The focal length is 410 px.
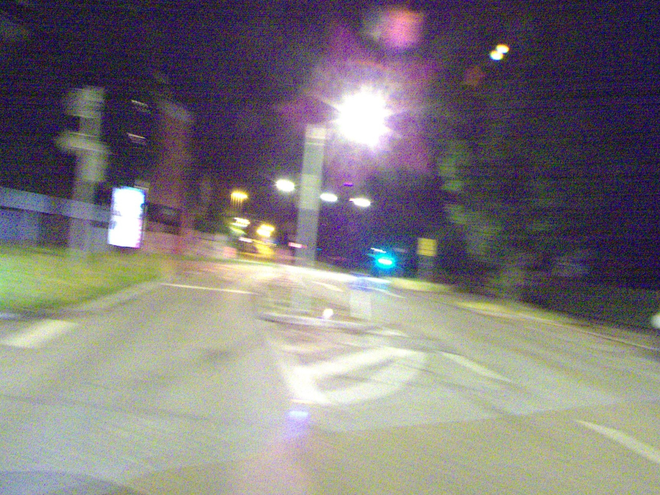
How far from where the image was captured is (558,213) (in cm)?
1346

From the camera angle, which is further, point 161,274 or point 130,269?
point 161,274

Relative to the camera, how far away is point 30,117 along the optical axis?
1634 cm

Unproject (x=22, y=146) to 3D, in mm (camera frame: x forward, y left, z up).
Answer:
(14687, 10992, 3466)

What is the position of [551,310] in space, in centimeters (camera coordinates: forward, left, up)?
(1719, -941, -260)

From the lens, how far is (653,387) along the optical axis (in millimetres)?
6327

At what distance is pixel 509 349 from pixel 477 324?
3.64 meters

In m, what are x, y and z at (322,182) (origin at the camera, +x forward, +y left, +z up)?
(78.75, 1.34, 12.07)

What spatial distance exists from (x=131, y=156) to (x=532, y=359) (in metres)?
17.1

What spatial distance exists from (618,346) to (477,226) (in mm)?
6837

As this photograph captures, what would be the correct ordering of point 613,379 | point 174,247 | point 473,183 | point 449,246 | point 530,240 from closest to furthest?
point 613,379, point 530,240, point 473,183, point 449,246, point 174,247

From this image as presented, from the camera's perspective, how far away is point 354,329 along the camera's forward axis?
28.3ft

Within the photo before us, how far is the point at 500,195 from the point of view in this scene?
15.4 metres

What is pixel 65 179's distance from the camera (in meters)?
18.8

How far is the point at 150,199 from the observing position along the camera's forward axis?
36.1 meters

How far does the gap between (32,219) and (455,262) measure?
95.4 ft

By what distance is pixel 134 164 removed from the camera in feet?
64.2

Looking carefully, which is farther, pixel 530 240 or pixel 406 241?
pixel 406 241

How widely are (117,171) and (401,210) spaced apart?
49.0 m

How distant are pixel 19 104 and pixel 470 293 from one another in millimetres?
24195

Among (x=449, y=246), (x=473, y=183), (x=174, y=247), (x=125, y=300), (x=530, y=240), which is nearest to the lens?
(x=125, y=300)

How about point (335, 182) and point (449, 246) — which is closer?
point (449, 246)

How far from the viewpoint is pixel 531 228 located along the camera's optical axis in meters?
14.3
